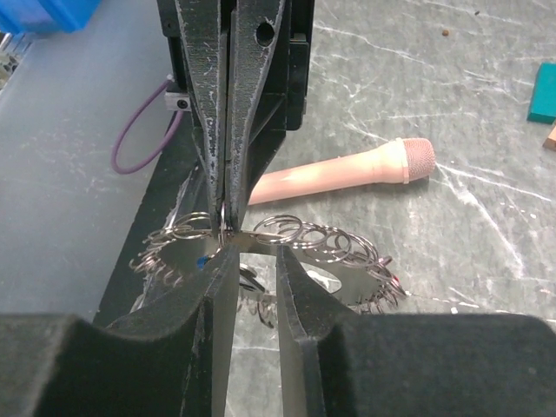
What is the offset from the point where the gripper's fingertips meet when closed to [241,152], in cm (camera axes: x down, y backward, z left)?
(-4.1, -0.3, 0.6)

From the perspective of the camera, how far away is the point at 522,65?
1.500ft

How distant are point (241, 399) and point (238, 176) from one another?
0.290 metres

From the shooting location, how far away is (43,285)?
46.4cm

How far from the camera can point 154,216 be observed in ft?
1.539

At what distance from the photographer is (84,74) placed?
2.059ft

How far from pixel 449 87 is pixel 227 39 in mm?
395

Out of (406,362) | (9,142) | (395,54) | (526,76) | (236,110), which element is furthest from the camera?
(9,142)

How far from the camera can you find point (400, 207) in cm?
41.3

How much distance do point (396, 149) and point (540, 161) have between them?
157 mm

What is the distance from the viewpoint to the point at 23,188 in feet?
1.785

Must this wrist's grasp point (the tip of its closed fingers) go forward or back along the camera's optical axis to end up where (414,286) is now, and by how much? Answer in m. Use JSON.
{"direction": "forward", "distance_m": 0.226}

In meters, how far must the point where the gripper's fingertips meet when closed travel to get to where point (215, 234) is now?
0.020

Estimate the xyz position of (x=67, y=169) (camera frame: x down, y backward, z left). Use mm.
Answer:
(-56, -540, 308)

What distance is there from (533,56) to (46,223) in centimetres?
66.2

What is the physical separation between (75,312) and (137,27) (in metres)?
0.488

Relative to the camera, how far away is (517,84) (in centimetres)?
44.8

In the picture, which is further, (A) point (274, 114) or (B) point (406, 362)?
(A) point (274, 114)

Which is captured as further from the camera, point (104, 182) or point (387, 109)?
point (104, 182)

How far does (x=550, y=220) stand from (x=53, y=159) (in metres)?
0.640

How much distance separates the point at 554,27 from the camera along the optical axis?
1.545ft

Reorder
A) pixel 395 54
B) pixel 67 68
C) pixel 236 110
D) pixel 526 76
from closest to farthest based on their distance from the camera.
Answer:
pixel 236 110 < pixel 526 76 < pixel 395 54 < pixel 67 68

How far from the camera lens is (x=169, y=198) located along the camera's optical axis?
18.77 inches

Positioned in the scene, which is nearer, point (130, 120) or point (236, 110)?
point (236, 110)

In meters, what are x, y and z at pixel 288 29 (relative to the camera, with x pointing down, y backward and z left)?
(-0.081, -0.170, -0.005)

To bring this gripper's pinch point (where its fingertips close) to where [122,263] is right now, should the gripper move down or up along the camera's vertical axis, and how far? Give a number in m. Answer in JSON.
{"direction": "down", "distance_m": 0.049}

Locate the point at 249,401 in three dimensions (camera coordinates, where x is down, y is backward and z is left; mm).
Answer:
(186, -361, 27)
